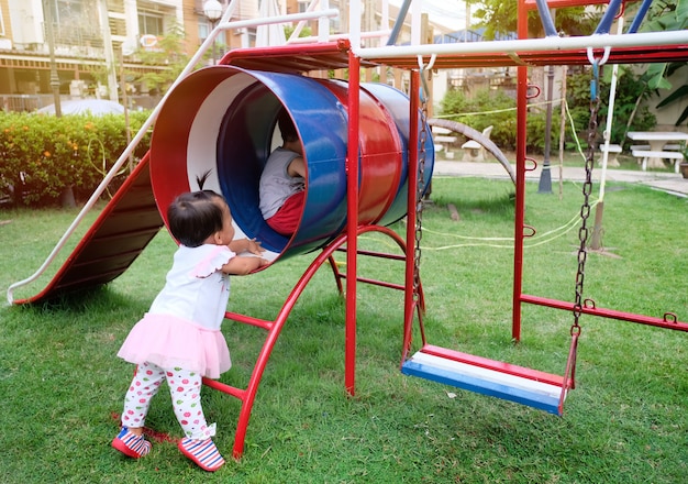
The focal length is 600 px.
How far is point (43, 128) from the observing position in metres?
8.44

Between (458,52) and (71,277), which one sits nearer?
(458,52)

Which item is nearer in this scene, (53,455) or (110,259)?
(53,455)

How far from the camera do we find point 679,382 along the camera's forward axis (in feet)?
11.6

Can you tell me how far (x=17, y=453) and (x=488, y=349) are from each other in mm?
2794

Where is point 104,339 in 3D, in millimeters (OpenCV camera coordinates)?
(-1639, 667, 4094)

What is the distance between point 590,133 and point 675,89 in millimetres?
16187

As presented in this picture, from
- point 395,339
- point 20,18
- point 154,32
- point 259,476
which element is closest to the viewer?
point 259,476

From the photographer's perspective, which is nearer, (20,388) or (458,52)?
(458,52)

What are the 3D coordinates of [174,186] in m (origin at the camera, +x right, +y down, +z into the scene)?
(-1.04, -0.34, 3.67)

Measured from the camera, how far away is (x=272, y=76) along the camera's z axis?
9.93ft

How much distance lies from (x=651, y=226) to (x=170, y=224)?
6948 mm

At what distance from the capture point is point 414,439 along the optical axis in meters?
2.95

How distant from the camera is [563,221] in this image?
8.20 m

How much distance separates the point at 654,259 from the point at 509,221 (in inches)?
90.7

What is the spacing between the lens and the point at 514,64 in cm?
322

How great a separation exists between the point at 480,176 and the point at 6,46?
69.6 feet

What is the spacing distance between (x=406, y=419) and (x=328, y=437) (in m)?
0.44

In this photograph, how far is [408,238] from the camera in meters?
3.59

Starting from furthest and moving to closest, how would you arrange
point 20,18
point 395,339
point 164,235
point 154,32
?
point 154,32, point 20,18, point 164,235, point 395,339

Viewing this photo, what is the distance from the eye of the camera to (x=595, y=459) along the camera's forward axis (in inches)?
110

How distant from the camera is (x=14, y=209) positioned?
8.82m

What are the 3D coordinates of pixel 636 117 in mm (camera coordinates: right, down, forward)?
(8161, -3476, 16641)
